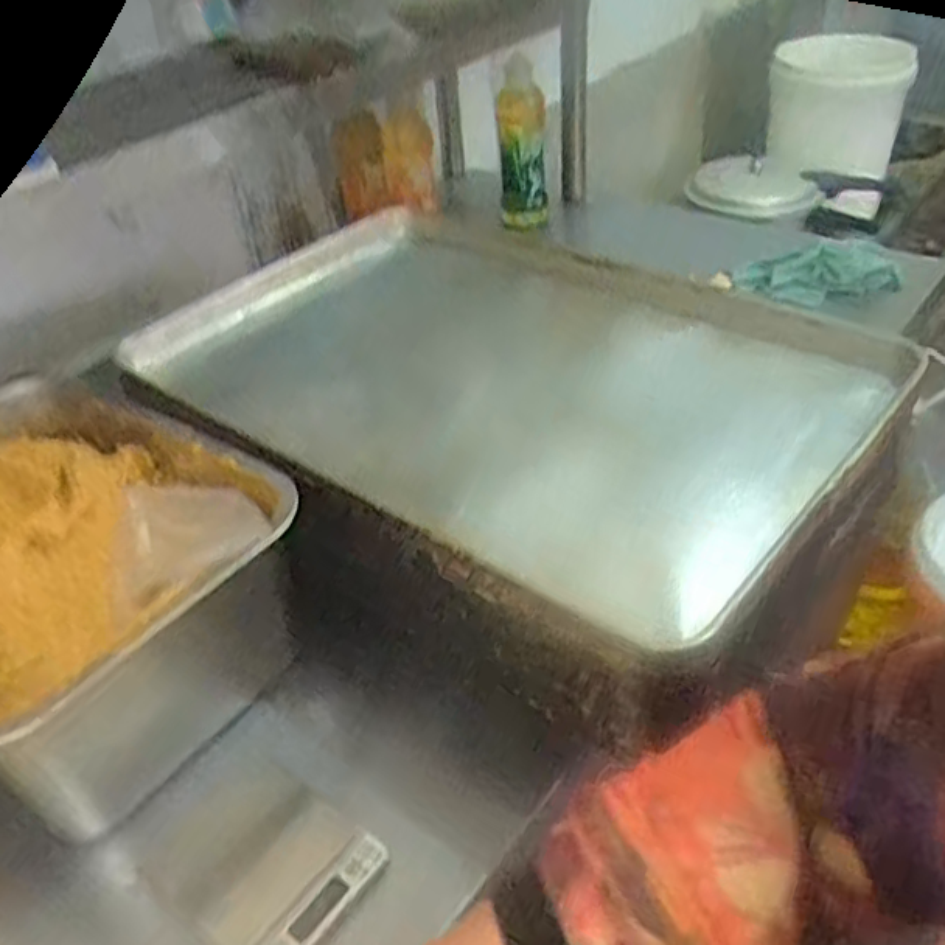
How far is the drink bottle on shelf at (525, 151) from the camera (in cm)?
119.4
